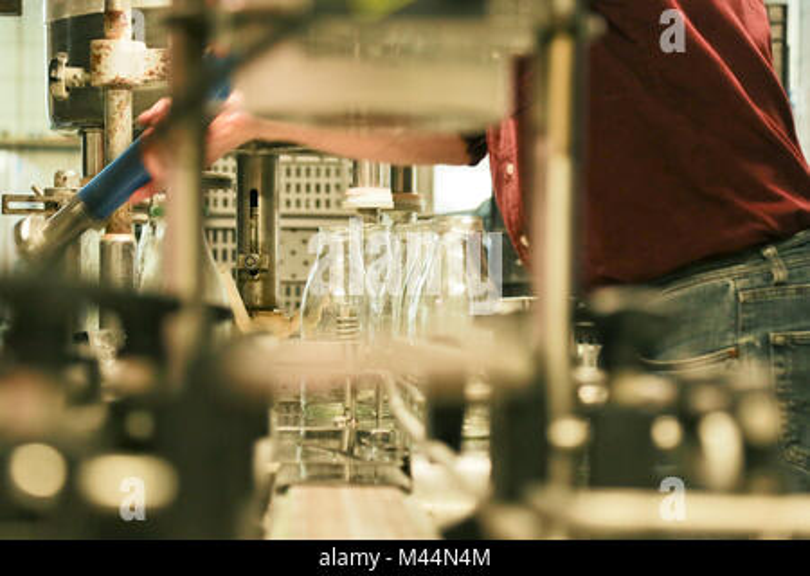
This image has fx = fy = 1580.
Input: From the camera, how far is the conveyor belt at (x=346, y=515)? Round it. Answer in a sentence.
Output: Measured from the camera, the conveyor belt at (x=346, y=515) is 162cm away.
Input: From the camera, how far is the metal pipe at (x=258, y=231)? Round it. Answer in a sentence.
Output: Measured from the camera, the metal pipe at (x=258, y=231) is 283cm away.
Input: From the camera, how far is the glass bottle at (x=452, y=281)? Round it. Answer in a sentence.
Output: Measured from the camera, the glass bottle at (x=452, y=281) is 225cm away.
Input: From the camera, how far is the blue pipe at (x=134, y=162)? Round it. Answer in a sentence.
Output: Measured from the camera, the blue pipe at (x=134, y=162) is 194cm away.
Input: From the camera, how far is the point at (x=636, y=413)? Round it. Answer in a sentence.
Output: Measured from the camera, the point at (x=636, y=413) is 140cm away.
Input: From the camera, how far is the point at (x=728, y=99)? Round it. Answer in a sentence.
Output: Measured from the camera, the point at (x=728, y=99) is 258cm away.
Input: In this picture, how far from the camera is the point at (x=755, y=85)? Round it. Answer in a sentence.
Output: Measured from the camera, the point at (x=755, y=85) is 268cm away.
